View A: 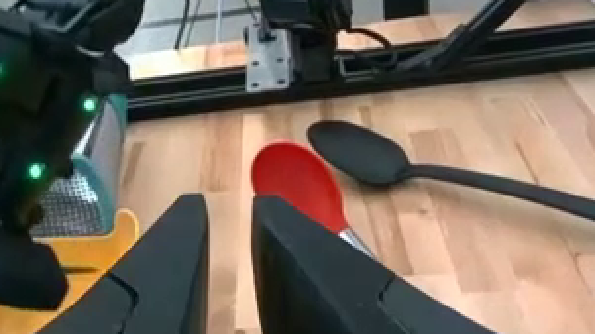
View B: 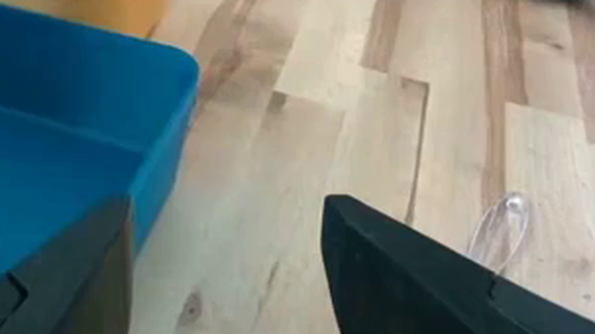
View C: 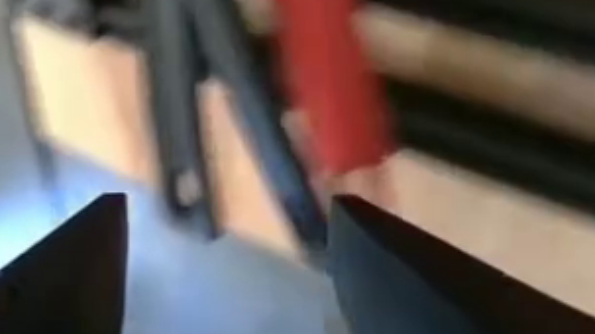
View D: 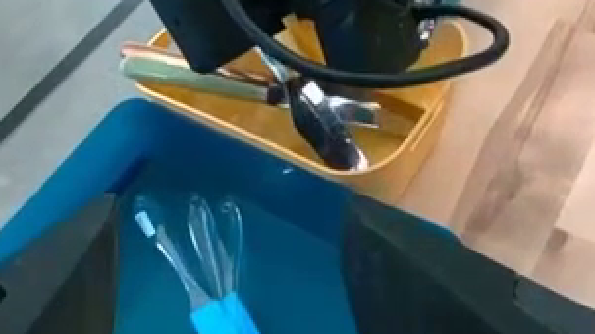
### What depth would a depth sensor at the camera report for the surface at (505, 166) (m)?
It's 0.456 m away.

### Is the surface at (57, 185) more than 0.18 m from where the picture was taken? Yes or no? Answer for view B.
yes

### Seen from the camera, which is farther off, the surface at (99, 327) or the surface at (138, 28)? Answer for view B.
Looks like the surface at (138, 28).

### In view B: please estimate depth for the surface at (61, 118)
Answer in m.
Its depth is about 0.327 m.

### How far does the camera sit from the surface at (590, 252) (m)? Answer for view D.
Roughly 0.414 m.

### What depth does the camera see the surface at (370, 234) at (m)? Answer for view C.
Somewhere near 0.094 m.

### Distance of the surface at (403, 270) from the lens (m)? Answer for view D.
The depth is 0.088 m.

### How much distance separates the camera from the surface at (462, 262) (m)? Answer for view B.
That's 0.086 m.

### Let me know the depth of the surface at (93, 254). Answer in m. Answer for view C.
About 0.079 m from the camera.

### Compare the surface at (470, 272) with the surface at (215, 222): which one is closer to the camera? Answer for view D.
I'd say the surface at (470, 272).

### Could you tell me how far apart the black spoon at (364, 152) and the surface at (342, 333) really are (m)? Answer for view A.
Close to 0.585 m.

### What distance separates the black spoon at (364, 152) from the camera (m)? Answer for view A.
Its depth is about 0.650 m.

